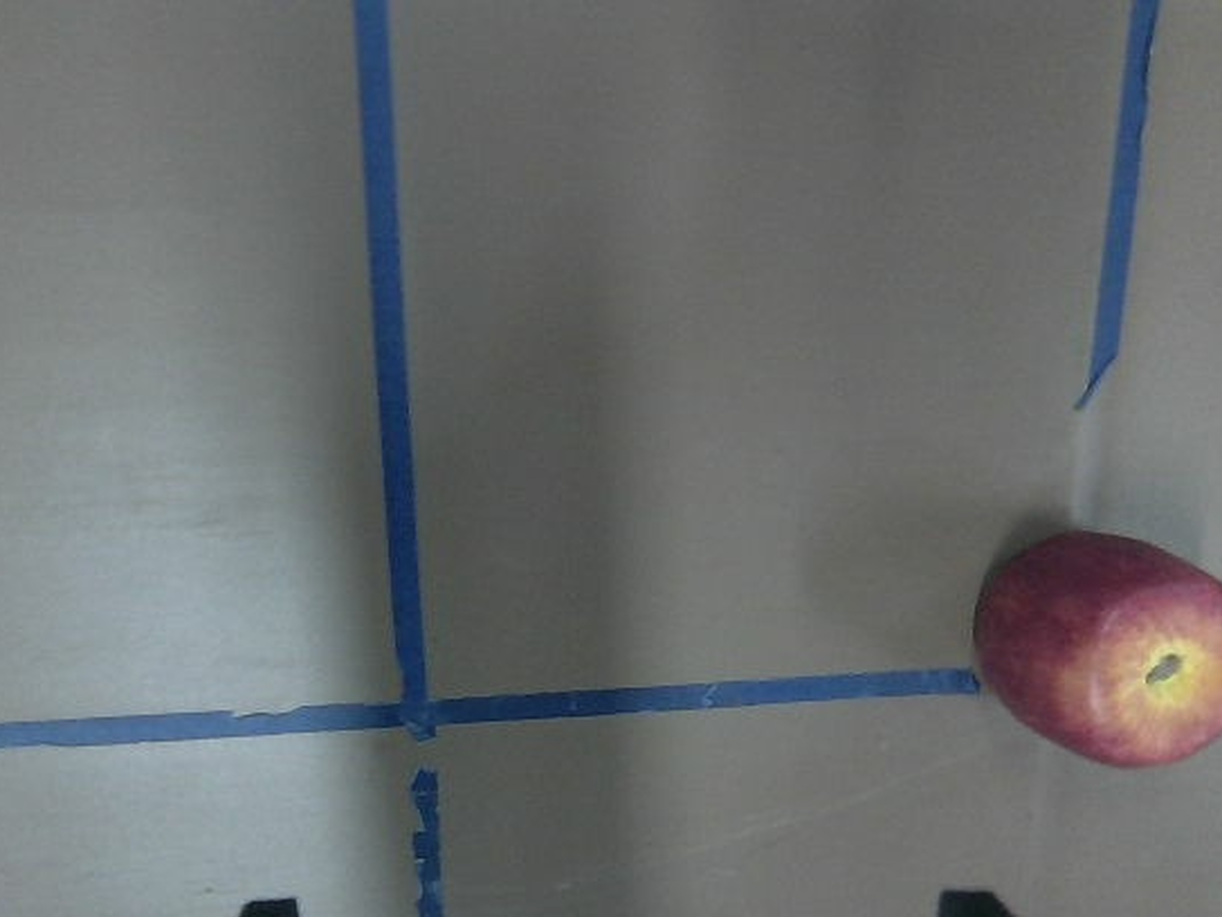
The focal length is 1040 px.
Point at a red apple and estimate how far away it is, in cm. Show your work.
Location: (1106, 639)
Endpoints: (1109, 536), (1109, 763)
Apparent size = 763 - 536 = 227 px
True size ≈ 7.4 cm
Depth = focal length · true size / apparent size = 1040 · 7.4 / 227 = 33.9 cm
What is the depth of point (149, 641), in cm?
34.6
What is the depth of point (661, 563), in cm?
35.9
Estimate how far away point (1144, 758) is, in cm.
32.8
